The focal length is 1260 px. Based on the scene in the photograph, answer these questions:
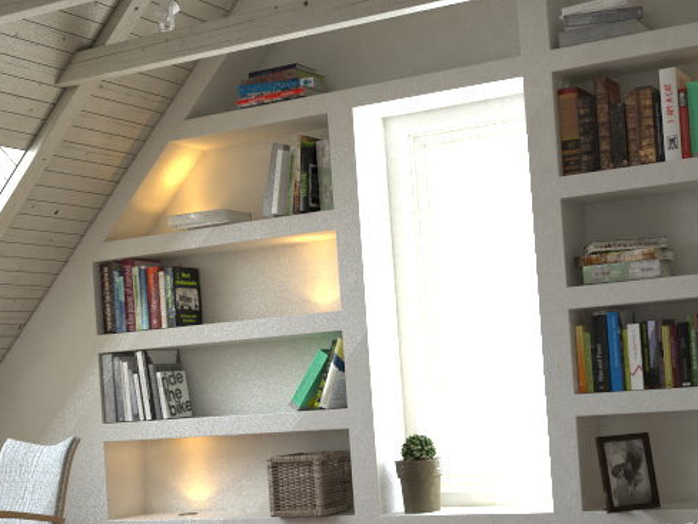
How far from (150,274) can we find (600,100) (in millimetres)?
1751

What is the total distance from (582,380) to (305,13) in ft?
4.37

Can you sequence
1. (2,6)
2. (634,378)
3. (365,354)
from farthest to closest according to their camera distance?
(365,354) > (634,378) > (2,6)

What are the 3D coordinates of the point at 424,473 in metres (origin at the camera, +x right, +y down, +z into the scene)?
(0.24, 0.67, 3.98)

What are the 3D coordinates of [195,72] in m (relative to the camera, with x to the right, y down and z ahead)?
(-0.53, -0.65, 4.48)

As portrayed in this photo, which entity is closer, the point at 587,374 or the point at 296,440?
the point at 587,374

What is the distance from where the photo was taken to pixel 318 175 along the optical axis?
4231 mm

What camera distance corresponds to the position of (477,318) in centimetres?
427

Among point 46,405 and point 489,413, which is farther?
point 46,405

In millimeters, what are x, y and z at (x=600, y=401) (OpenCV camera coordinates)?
(741, 411, 3653)

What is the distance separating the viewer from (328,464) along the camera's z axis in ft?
13.6

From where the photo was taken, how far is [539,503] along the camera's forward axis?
395 centimetres

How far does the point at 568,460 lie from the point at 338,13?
4.76 feet

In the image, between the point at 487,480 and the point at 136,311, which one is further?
the point at 136,311

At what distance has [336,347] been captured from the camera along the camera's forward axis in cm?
416

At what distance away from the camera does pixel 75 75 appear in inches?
159

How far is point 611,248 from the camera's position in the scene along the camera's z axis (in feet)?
12.0

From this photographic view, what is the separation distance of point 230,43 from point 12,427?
191 centimetres

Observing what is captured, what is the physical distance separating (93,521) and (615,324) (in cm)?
211

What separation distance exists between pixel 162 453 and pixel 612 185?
2.04 m

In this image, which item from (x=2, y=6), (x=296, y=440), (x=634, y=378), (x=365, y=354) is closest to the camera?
(x=2, y=6)

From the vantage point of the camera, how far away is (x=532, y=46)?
12.6 feet

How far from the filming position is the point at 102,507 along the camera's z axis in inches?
181
